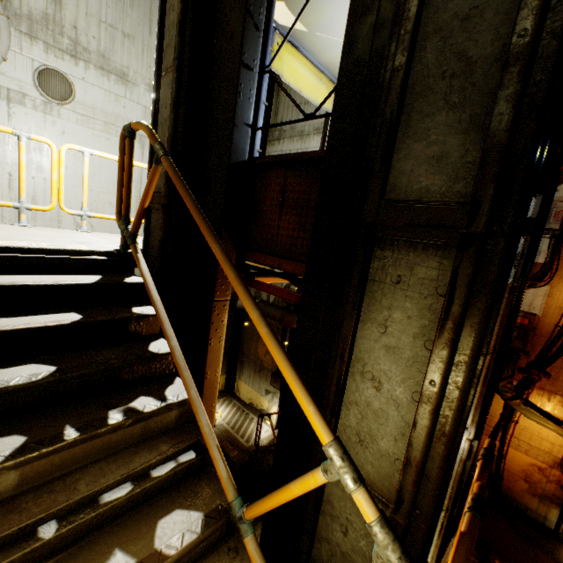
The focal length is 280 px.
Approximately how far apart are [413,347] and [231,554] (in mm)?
1861

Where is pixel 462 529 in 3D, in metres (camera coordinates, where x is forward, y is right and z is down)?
(1.67, 1.07, 1.47)

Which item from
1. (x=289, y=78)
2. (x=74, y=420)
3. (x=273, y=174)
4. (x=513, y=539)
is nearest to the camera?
(x=74, y=420)

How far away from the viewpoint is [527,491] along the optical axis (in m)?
6.23

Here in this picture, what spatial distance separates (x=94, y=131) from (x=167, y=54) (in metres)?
6.14

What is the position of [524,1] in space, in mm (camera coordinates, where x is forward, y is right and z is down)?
(1103, 953, -1097)

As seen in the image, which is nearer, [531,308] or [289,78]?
[289,78]

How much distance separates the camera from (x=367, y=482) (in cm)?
166

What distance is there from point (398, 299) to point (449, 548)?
12.6ft

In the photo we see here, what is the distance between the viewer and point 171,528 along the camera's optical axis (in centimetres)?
177

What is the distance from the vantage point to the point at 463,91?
1.30m

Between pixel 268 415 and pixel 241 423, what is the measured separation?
2839 mm

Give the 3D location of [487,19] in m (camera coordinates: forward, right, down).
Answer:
(1.23, 0.90, -1.14)

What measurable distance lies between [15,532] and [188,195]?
7.11 feet

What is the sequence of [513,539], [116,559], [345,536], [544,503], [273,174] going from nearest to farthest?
[116,559], [345,536], [273,174], [513,539], [544,503]

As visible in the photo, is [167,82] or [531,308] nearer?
[167,82]

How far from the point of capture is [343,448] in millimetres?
1299

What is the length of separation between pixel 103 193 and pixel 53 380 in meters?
7.94

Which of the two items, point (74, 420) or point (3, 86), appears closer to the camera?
point (74, 420)

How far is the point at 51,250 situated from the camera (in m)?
2.75

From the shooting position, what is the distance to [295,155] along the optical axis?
297cm

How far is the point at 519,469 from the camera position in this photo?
6.32m

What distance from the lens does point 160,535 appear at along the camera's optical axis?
1726mm
